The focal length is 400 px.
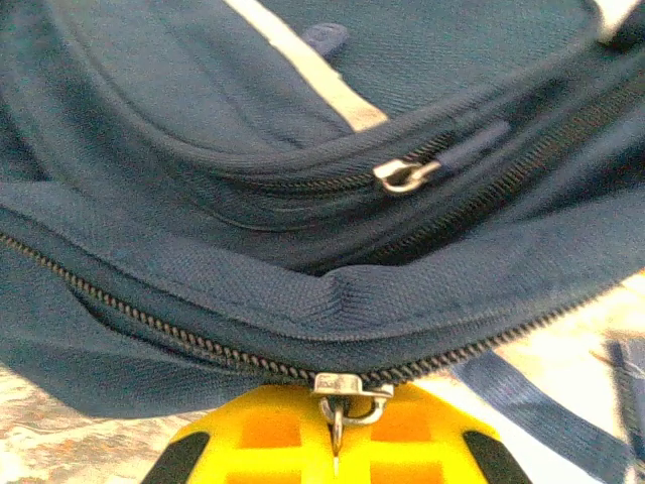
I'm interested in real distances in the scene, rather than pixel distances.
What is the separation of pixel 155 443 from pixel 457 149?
17.6 centimetres

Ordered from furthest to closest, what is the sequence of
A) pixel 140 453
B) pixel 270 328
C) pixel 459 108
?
pixel 140 453 → pixel 459 108 → pixel 270 328

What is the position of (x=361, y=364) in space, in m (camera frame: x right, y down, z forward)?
(0.007, 0.026, 0.085)

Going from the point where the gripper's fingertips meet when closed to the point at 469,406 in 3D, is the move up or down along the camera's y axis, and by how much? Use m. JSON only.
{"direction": "down", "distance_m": 0.049}

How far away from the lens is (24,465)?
0.552ft

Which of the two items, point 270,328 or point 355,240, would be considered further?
point 355,240

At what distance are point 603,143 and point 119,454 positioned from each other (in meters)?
0.228

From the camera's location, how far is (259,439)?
0.236 ft

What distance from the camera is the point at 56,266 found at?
10.9 centimetres

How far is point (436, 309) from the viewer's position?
0.088 metres

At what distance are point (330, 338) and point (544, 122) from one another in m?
0.105

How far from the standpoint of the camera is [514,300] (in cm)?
8.9

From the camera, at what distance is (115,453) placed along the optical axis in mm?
173

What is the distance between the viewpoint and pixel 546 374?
0.212m

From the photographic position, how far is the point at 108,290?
0.103 metres

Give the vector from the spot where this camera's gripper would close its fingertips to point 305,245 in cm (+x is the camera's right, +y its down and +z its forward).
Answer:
(-0.9, -3.4, 4.5)

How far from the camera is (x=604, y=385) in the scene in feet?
0.701

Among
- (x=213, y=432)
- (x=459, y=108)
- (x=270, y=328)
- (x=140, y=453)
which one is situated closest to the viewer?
(x=213, y=432)

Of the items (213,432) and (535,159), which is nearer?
(213,432)

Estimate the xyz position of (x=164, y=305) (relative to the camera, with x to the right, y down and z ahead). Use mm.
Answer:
(-40, 15, 97)

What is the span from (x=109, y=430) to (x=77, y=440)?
0.54 inches

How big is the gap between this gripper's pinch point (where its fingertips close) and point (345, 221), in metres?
0.059

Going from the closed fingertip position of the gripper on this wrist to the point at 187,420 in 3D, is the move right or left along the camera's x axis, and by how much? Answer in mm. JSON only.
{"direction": "left", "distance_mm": 66}

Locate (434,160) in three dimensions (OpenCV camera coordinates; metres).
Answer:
(0.035, -0.026, 0.127)

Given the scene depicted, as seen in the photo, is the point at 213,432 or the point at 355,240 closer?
the point at 213,432

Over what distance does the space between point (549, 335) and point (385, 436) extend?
0.189 metres

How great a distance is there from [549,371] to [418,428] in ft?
0.598
